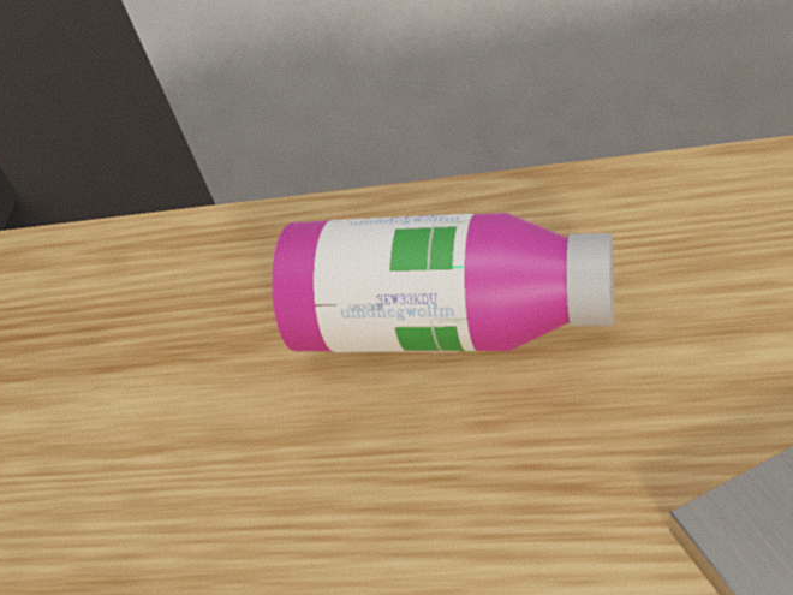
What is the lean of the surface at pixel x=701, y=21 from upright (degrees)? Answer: 0
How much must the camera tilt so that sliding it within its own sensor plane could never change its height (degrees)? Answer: 44
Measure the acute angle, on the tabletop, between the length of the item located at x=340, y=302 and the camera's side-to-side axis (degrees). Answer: 9
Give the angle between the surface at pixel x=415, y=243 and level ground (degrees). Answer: 7
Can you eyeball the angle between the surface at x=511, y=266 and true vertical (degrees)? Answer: 53
